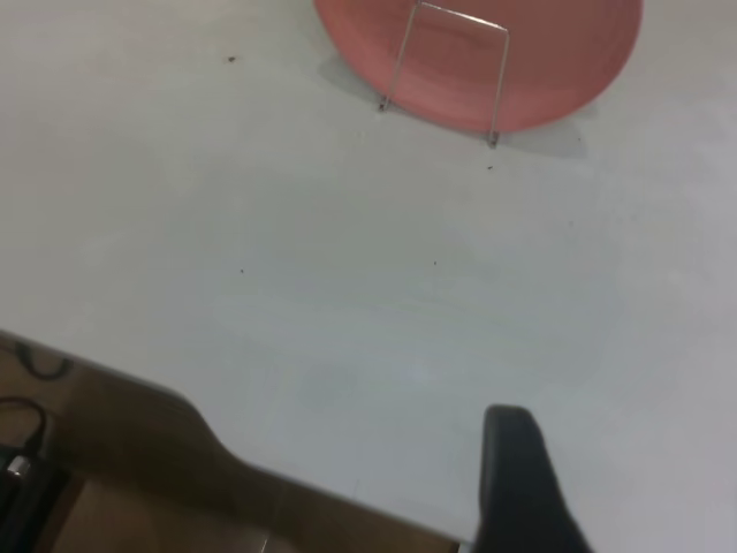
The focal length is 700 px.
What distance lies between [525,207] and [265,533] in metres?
0.924

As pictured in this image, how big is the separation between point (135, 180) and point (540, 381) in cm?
29.9

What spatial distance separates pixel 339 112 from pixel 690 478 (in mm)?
332

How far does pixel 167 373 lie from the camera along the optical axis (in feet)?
1.400

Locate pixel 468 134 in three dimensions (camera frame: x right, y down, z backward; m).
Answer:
(0.076, -0.107, -0.508)

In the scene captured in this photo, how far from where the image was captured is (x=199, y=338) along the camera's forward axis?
43.7 cm

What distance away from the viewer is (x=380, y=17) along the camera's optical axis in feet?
1.586

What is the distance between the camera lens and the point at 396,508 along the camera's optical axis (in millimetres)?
402

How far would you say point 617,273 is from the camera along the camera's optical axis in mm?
468

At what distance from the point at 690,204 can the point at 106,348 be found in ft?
1.315

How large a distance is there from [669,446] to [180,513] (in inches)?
39.19

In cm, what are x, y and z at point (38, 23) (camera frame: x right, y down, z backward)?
(-24.3, -19.4, -53.0)

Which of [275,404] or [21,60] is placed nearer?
[275,404]

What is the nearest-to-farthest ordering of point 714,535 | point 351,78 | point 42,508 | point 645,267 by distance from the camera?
point 714,535, point 645,267, point 351,78, point 42,508

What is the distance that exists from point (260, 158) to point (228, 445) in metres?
0.199

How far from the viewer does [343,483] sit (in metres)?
0.406

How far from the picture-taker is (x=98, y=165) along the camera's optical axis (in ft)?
1.585

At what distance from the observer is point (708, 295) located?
18.30 inches

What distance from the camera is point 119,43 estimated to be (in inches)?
20.71

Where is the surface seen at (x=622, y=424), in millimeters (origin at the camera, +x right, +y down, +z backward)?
(157, 86, -427)

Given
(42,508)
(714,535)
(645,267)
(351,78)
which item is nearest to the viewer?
(714,535)

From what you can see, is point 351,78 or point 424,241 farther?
point 351,78
